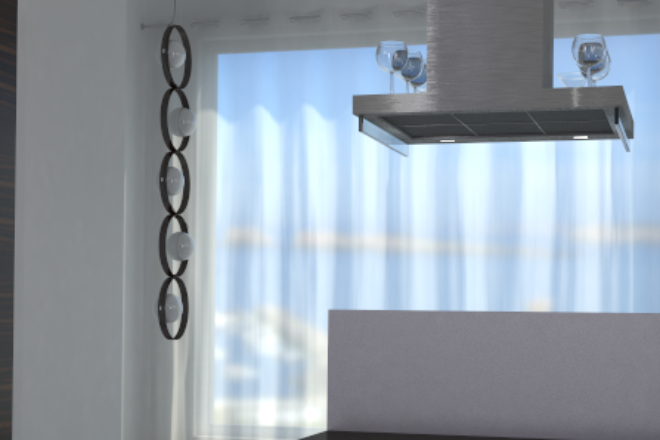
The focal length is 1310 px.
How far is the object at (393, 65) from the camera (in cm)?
500.6
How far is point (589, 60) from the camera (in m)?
4.777
